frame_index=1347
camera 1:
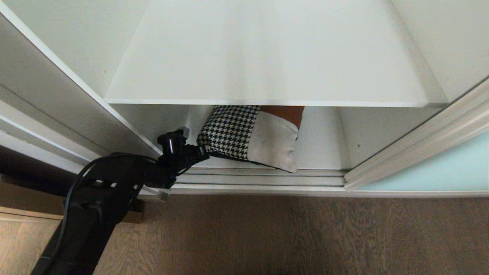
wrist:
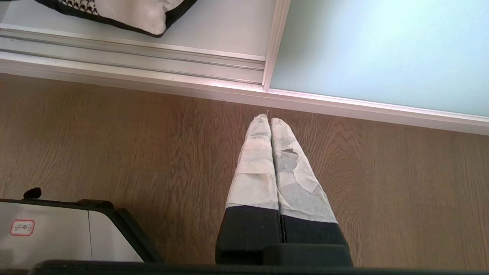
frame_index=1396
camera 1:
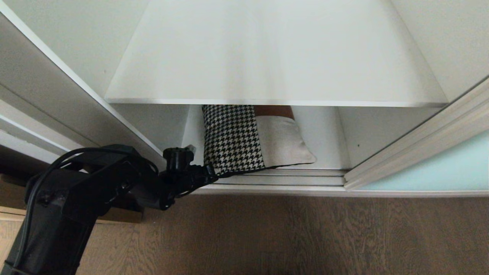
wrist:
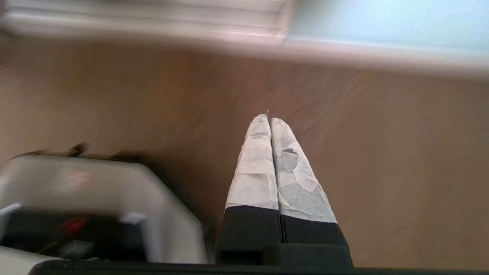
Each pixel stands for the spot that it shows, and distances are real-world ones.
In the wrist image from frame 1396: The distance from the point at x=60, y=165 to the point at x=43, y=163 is 3.3cm.
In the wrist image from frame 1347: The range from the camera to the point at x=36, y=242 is 37.8cm.
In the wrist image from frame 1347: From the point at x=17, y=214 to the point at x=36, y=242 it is 5.5cm.
